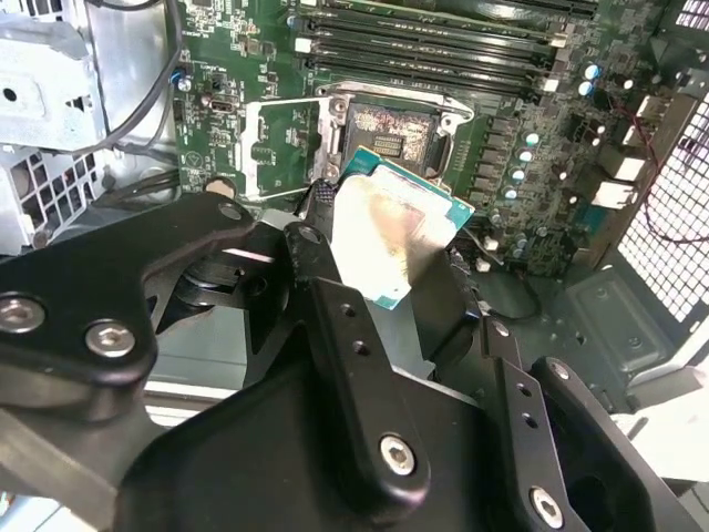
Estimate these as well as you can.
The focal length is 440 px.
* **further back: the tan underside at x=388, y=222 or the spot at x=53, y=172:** The spot at x=53, y=172
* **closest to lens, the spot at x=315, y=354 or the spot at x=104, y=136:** The spot at x=315, y=354
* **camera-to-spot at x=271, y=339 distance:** 9.9 cm
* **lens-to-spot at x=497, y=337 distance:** 11.4 cm
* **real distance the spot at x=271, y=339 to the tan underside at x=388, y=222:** 6.1 cm
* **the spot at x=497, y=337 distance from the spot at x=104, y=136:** 21.6 cm
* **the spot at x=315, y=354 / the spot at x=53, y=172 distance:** 27.2 cm
